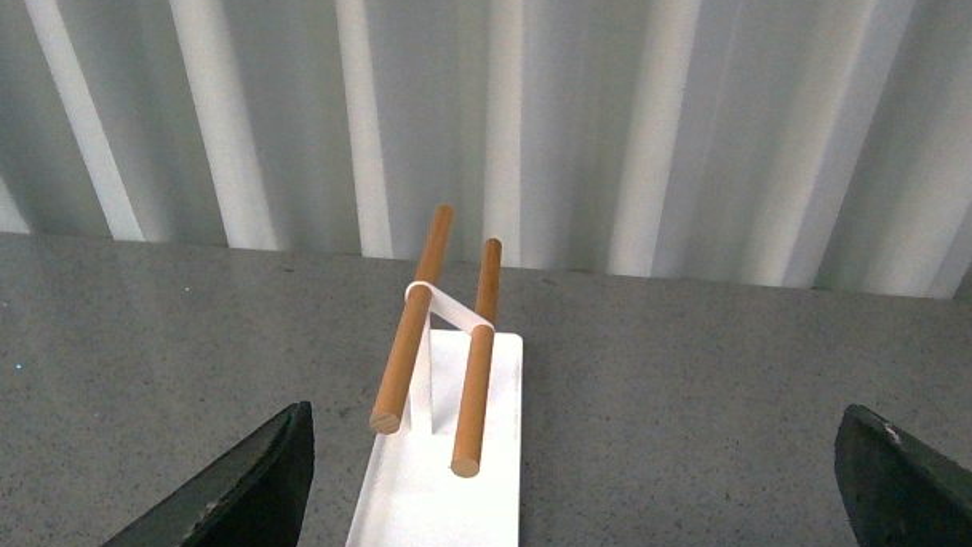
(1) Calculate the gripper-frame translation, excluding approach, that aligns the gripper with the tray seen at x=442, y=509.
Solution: left by 5.5 centimetres; down by 26.8 centimetres
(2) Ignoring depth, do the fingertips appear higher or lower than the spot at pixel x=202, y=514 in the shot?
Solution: higher
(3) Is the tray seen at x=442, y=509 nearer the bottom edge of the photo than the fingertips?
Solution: yes
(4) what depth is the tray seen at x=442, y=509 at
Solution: 42.7 centimetres
